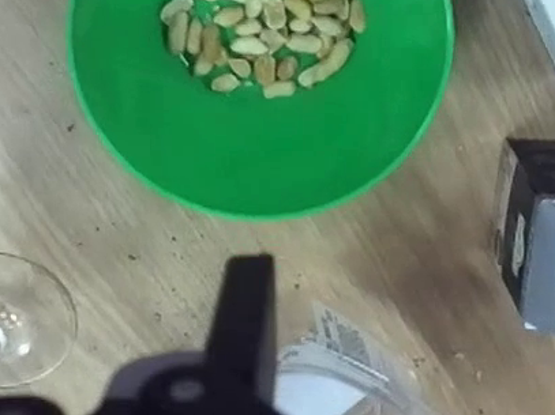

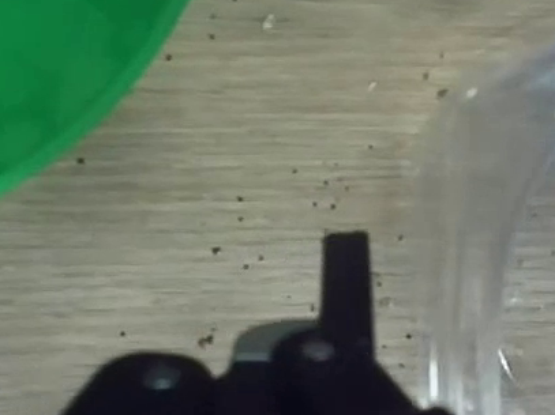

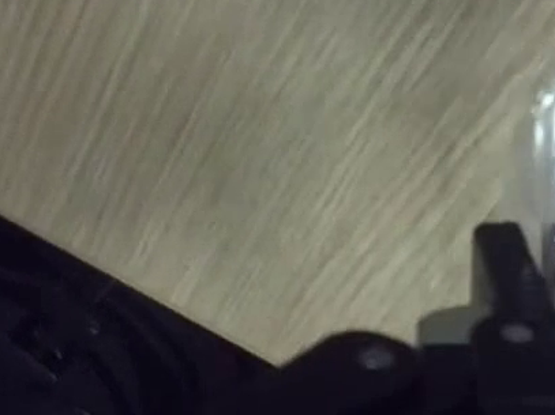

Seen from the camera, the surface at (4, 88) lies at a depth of 28.6 cm.
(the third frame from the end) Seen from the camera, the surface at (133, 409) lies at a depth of 11.6 cm.
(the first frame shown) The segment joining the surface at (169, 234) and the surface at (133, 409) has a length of 39.7 cm.
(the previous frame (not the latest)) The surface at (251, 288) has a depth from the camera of 24.7 cm.
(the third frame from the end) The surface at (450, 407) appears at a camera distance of 56.3 cm.
